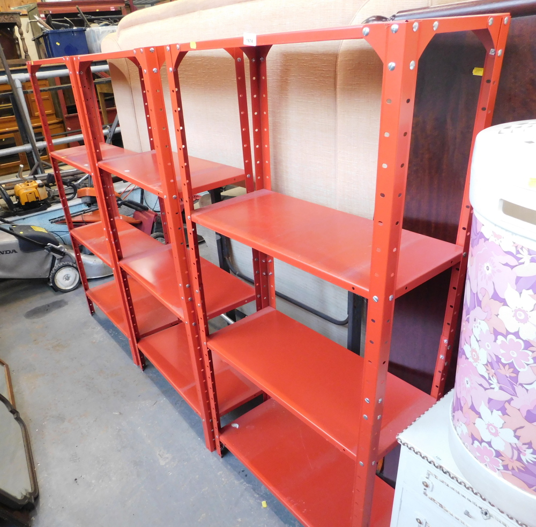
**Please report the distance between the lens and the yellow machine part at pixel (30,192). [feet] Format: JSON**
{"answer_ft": 12.6}

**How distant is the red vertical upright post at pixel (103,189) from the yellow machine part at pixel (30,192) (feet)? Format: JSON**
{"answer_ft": 5.9}

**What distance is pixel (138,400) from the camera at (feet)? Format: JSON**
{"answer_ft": 8.2}

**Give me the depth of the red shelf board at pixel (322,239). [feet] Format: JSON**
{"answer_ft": 5.2}

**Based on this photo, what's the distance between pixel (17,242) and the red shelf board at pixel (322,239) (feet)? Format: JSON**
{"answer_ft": 7.2}

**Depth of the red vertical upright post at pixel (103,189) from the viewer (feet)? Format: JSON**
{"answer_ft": 7.6}

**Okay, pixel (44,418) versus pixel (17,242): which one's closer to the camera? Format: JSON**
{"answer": "pixel (44,418)"}

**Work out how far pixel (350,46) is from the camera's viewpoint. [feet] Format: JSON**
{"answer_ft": 5.5}

